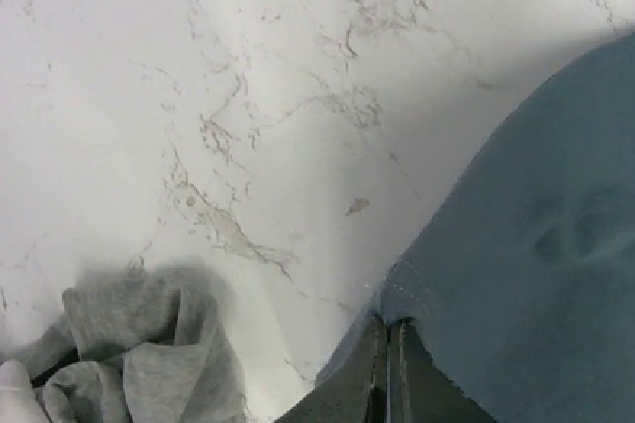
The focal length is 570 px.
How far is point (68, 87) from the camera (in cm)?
25.9
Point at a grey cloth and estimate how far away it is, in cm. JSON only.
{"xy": [152, 370], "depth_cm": 22.8}
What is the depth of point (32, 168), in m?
0.266
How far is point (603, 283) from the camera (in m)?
0.254
